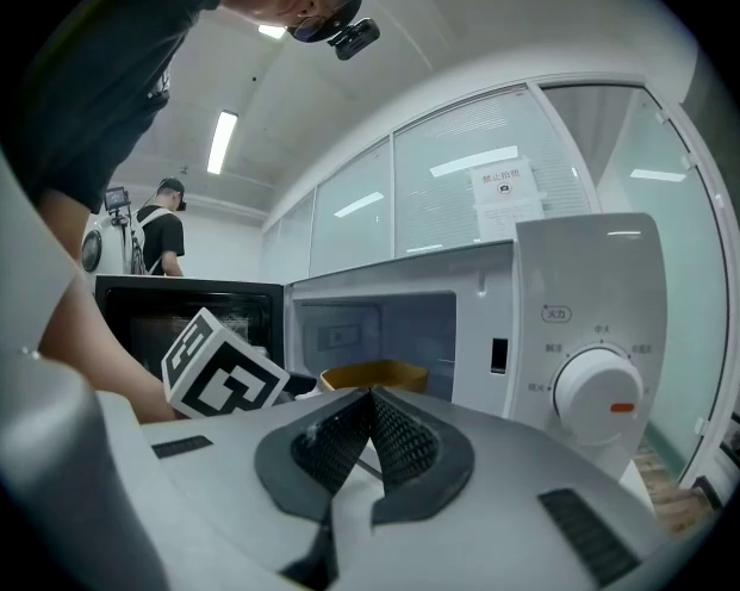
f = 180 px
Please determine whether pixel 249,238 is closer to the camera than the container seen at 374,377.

Nope.

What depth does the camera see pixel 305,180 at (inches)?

Around 80.8 in.

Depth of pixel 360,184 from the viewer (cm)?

Around 136.0 cm.

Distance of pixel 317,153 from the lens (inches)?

Around 76.2 in.

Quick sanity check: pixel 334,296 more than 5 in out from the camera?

Yep.

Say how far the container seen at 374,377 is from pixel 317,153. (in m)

Around 2.654 m.

